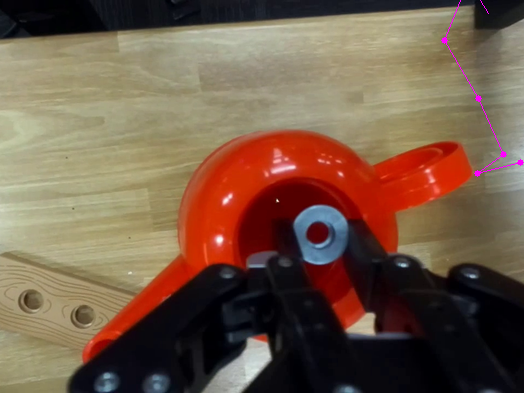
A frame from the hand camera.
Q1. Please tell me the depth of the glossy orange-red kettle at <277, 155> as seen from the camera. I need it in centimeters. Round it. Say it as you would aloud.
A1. fifteen centimetres

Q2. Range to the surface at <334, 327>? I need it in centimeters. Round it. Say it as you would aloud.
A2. nine centimetres

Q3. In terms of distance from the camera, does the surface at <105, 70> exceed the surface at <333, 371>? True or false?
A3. true

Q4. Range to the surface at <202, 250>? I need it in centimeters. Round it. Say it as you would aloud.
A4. sixteen centimetres

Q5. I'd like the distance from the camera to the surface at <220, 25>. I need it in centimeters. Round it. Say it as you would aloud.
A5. twenty-four centimetres

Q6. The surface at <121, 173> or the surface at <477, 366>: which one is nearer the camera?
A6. the surface at <477, 366>

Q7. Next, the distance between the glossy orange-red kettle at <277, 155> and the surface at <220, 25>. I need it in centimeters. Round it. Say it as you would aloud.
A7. twelve centimetres

